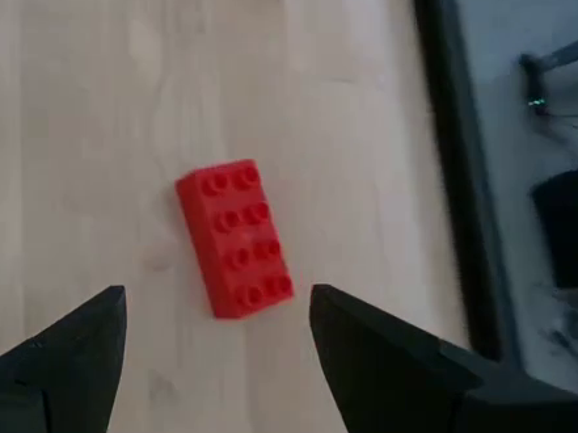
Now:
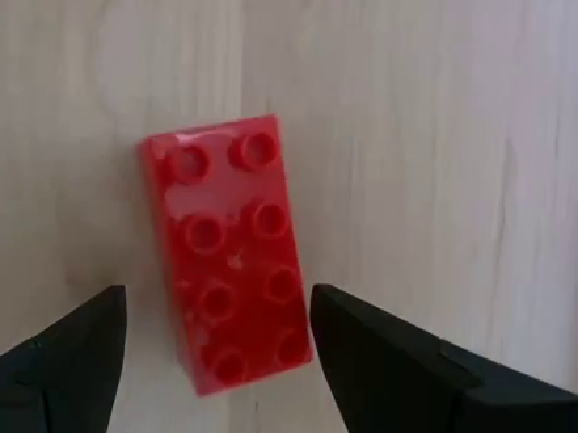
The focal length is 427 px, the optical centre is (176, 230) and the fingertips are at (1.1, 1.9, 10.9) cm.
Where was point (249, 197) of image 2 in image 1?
[248, 201]
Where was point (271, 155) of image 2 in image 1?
[258, 177]
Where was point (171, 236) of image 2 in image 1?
[209, 226]
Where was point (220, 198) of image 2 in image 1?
[234, 201]
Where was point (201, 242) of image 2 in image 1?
[227, 224]
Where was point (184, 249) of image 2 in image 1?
[217, 231]
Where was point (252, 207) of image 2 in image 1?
[250, 206]
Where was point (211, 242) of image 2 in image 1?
[232, 225]
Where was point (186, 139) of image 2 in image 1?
[211, 171]
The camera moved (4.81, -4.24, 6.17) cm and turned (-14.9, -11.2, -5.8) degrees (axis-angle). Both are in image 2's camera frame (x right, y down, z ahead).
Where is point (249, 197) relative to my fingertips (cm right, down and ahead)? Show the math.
Match in image 1: (248, 201)
Lens distortion: small
Without the rotation = (248, 201) rotated by (14.9, 11.2, 5.8) degrees = (354, 93)
Shift in x = 354 - 249 = 105 px
Pixels from centre = 354 - 176 = 178 px
Depth = (focal length × move right - pixels from centre × move ahead) / shift = (427 × 4.81 - 178 × 6.17) / 105 = (2053.87 - 1098.26) / 105 = 955.61 / 105 = 9.1 cm
Right of the camera = (x - centre x) × depth / focal length = (249 - 176) × 9.1 / 427 = 1.6 cm
Down from the camera = (y - centre y) × depth / focal length = (197 - 230) × 9.1 / 427 = -0.7 cm
From the fingertips = (right, down, depth) - fingertips = (1.6, -0.7, 9.1) - (1.1, 1.9, 10.9) = (0.5, -2.6, -1.8) cm
Is that point where the fingertips would close? no
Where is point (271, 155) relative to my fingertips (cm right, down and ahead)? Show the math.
Match in image 1: (258, 177)
Lens distortion: small
Without the rotation = (258, 177) rotated by (14.9, 11.2, 5.8) degrees = (371, 65)
Shift in x = 371 - 271 = 100 px
Pixels from centre = 371 - 176 = 195 px
Depth = (focal length × move right - pixels from centre × move ahead) / shift = (427 × 4.81 - 195 × 6.17) / 100 = (2053.87 - 1203.15) / 100 = 850.72 / 100 = 8.5 cm
Right of the camera = (x - centre x) × depth / focal length = (271 - 176) × 8.5 / 427 = 1.9 cm
Down from the camera = (y - centre y) × depth / focal length = (155 - 230) × 8.5 / 427 = -1.5 cm
From the fingertips = (right, down, depth) - fingertips = (1.9, -1.5, 8.5) - (1.1, 1.9, 10.9) = (0.8, -3.4, -2.4) cm
Is that point where the fingertips would close? no
